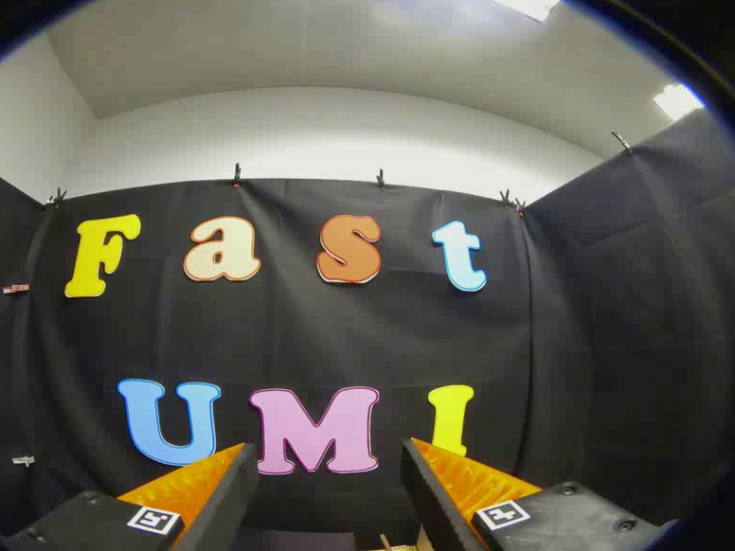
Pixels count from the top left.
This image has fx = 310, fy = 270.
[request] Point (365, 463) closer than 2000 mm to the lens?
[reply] yes
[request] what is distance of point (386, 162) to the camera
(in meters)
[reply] approximately 1.781 m
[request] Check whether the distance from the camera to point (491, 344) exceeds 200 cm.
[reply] no
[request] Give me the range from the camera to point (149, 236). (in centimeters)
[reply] approximately 84.0 cm
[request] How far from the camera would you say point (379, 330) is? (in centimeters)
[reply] approximately 90.0 cm
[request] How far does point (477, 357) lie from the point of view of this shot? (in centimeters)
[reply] approximately 94.1 cm
